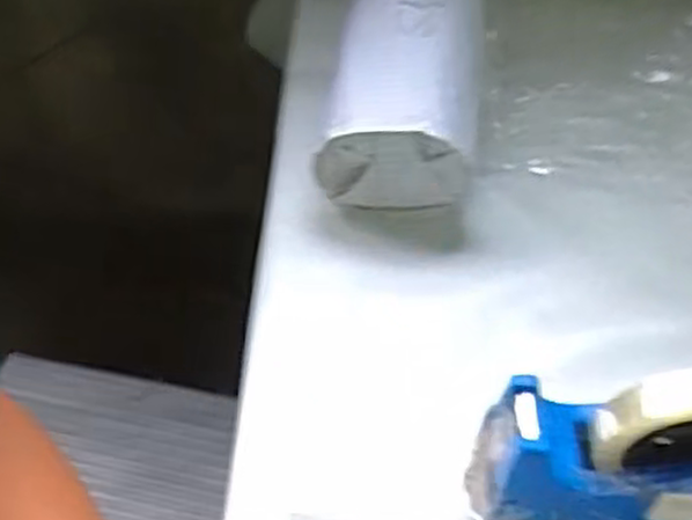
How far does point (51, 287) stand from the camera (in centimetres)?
144.4

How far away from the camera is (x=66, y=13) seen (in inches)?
40.38

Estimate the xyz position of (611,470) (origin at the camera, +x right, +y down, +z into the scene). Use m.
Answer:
(0.134, 0.108, 0.449)

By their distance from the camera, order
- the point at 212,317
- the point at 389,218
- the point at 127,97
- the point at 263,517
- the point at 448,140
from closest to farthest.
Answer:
the point at 263,517 → the point at 448,140 → the point at 389,218 → the point at 127,97 → the point at 212,317

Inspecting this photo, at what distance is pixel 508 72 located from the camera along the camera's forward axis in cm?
65.6

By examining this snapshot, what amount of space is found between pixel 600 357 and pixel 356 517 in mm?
196

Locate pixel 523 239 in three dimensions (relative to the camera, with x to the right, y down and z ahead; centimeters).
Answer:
(12.5, -1.5, 62.4)

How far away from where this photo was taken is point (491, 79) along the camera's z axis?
0.644 metres

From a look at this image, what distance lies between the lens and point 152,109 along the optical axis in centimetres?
115.6

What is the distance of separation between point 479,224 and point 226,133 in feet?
2.061

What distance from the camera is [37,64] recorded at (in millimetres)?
1114

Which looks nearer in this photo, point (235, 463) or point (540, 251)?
point (235, 463)

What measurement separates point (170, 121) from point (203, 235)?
0.243 m

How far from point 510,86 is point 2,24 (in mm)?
724

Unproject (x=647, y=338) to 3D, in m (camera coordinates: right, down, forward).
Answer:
(0.194, 0.051, 0.576)

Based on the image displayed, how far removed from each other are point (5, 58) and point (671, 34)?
2.688 feet

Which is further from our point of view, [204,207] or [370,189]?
[204,207]

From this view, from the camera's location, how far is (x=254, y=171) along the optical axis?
124.1 cm

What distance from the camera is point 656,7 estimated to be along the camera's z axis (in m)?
0.776

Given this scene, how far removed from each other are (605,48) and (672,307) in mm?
238

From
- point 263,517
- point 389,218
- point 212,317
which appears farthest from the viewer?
point 212,317

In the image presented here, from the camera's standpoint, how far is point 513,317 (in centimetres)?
59.1

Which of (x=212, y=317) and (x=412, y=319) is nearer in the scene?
(x=412, y=319)
